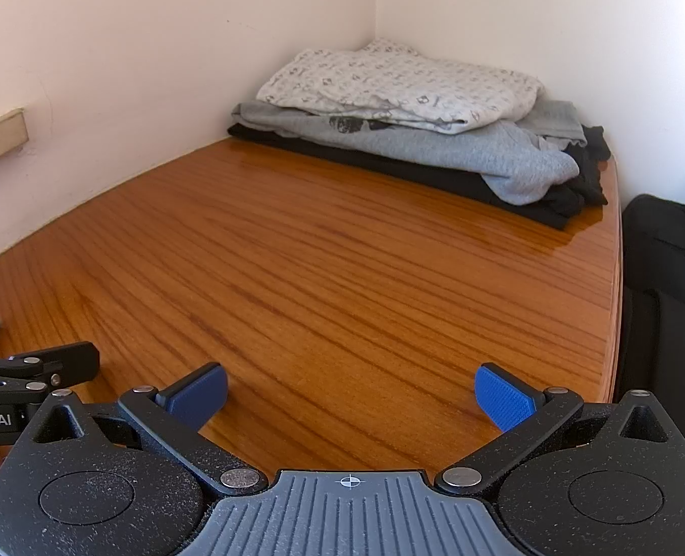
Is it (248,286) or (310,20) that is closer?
(248,286)

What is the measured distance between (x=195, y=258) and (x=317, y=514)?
20.6 centimetres

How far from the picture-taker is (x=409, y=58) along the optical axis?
1.284ft

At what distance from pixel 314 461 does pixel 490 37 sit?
0.533 metres

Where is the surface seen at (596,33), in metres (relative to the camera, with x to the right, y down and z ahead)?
(0.318, -0.312, 0.317)

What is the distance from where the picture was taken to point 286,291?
0.202m

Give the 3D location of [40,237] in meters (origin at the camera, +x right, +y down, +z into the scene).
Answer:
(-0.276, -0.038, 0.260)

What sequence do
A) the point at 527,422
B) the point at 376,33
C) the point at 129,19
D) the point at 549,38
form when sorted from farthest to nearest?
the point at 376,33 → the point at 549,38 → the point at 129,19 → the point at 527,422

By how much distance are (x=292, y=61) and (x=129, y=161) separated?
0.216 meters

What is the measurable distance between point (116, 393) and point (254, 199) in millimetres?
179

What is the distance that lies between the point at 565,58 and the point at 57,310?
1.935 ft

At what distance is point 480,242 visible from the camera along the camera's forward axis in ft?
0.749

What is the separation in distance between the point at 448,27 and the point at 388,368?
499 mm

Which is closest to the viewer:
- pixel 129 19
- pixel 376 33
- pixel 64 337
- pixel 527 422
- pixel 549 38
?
pixel 527 422

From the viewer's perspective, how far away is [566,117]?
334 mm

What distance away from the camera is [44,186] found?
0.853 feet

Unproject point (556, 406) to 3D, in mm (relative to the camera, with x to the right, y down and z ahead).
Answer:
(51, 31, 76)

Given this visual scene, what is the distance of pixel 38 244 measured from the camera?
0.819 ft

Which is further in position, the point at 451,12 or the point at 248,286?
the point at 451,12

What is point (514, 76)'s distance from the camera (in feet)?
1.267

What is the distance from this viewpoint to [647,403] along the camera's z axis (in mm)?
66

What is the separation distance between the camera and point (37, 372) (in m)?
0.102
